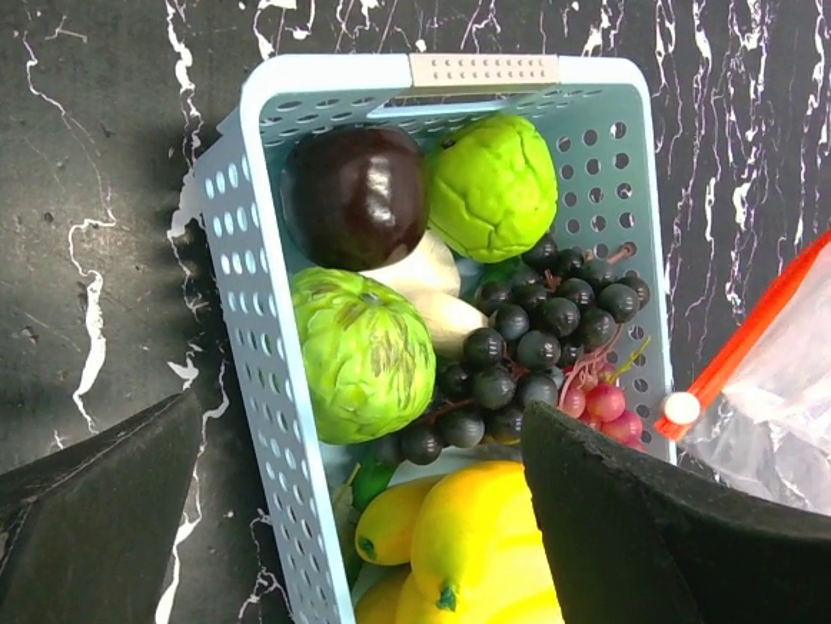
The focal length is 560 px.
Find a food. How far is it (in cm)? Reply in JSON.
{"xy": [366, 355], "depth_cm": 19.5}
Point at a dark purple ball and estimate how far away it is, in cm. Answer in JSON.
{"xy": [356, 195], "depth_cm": 21.8}
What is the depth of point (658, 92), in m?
0.410
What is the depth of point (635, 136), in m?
0.268
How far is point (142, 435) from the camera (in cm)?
11.3
